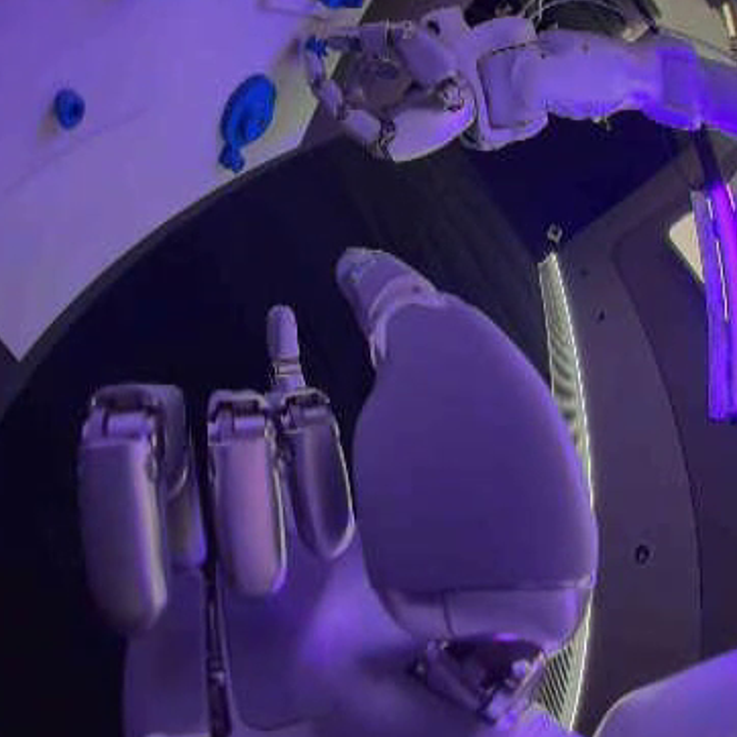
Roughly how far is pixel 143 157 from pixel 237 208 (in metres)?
0.160

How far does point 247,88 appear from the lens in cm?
16.9

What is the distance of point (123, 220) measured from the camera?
0.147 meters

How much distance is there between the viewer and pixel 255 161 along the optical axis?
0.929ft

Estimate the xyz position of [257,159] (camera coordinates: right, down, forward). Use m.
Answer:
(-0.135, -0.206, 0.283)

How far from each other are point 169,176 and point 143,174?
0.104 feet

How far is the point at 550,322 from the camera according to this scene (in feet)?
7.850

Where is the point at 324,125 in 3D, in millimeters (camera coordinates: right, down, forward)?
(-70, -327, 387)

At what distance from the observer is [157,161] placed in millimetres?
145

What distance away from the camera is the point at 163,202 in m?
0.182

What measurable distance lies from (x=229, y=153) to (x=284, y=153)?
15.0cm

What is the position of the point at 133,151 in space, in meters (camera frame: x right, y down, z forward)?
(-0.155, -0.115, 0.117)

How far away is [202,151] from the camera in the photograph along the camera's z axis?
0.185 metres

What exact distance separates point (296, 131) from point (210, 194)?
0.152m

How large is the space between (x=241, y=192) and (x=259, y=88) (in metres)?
0.130

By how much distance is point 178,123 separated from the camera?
13.8 cm

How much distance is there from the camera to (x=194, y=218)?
240mm
